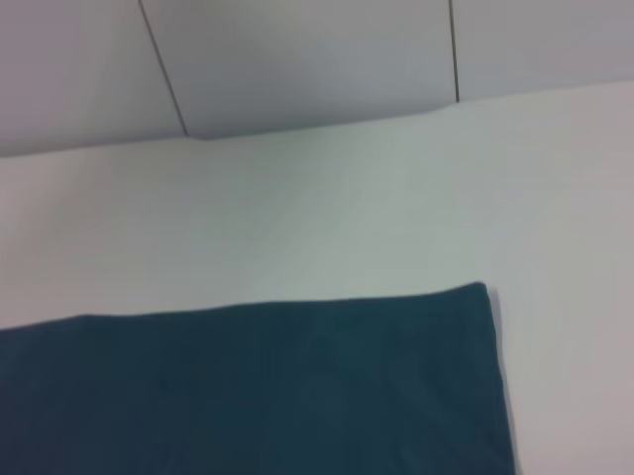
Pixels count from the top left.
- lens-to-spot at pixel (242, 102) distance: 32 inches
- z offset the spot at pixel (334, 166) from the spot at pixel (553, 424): 13 inches
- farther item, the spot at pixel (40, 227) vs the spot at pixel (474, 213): The spot at pixel (40, 227)
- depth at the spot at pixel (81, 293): 23 inches
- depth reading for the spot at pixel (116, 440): 16 inches
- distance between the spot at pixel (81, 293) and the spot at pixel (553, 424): 17 inches
